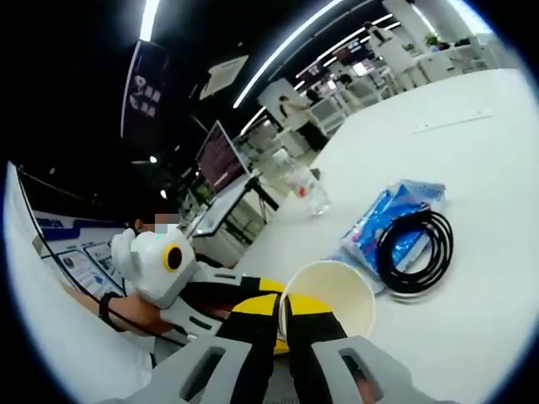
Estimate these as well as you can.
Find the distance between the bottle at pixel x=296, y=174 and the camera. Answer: Roughly 38.0 cm.
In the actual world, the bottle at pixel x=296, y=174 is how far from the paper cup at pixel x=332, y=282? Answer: That's roughly 29.6 cm.
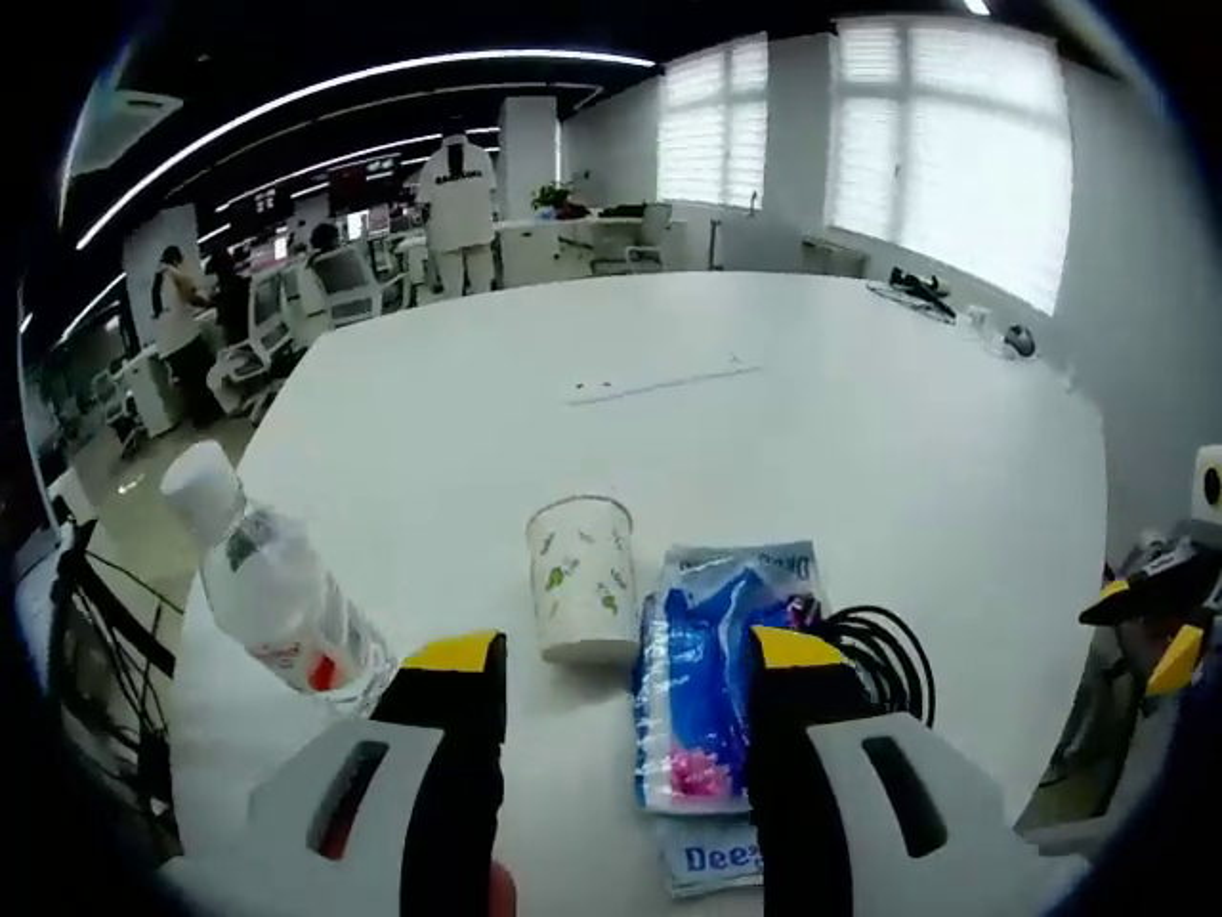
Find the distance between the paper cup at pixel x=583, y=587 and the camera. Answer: Roughly 19.3 cm.
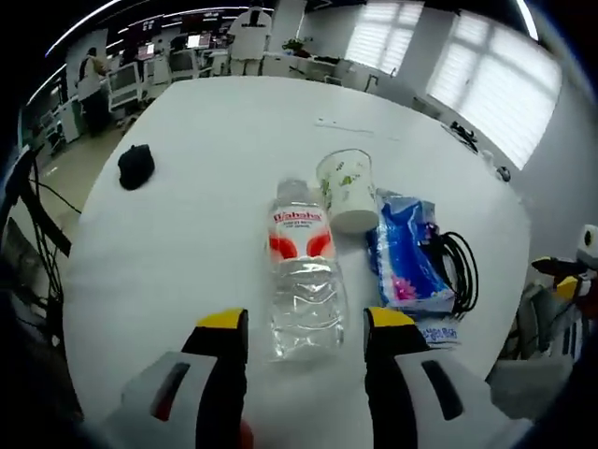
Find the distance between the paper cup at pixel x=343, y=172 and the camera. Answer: Roughly 20.2 cm.
